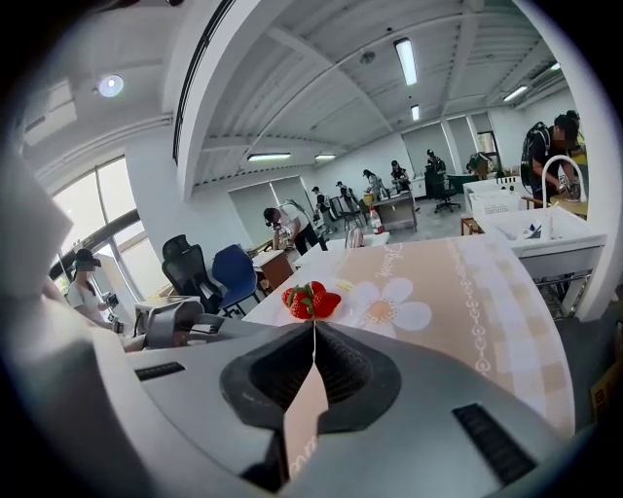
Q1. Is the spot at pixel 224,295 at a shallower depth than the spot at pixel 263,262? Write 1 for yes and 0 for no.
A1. 1

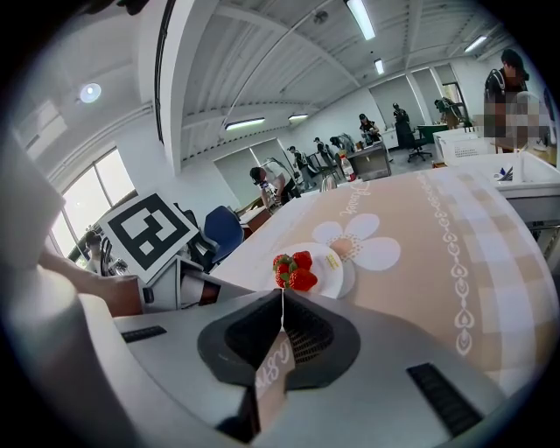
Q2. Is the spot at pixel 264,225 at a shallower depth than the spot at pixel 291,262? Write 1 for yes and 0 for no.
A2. 0

